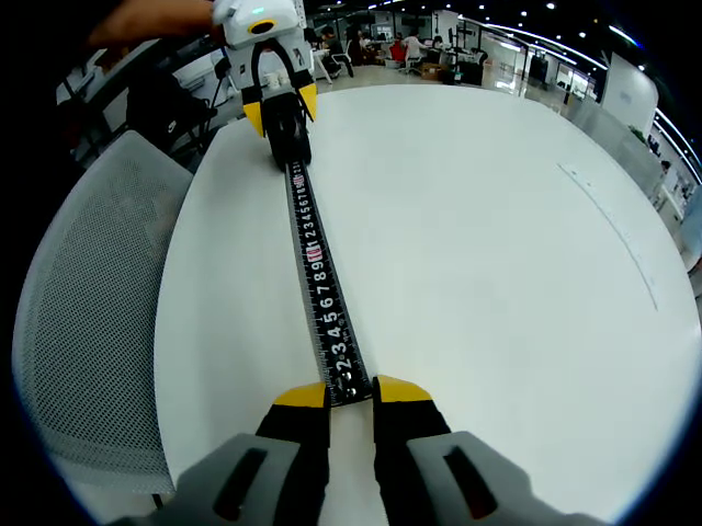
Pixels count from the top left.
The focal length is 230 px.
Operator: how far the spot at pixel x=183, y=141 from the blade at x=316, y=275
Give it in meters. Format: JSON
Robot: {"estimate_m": 1.132}
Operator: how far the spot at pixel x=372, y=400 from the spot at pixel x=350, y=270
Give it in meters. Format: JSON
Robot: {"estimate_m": 0.093}
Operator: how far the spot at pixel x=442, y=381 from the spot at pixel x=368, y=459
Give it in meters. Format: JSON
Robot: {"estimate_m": 0.065}
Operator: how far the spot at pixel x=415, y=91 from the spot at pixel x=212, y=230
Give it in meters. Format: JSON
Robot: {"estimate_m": 0.543}
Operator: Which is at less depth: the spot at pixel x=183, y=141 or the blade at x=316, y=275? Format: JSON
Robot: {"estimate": "blade at x=316, y=275"}
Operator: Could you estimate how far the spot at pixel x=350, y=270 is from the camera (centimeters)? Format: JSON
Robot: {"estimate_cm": 17.1}
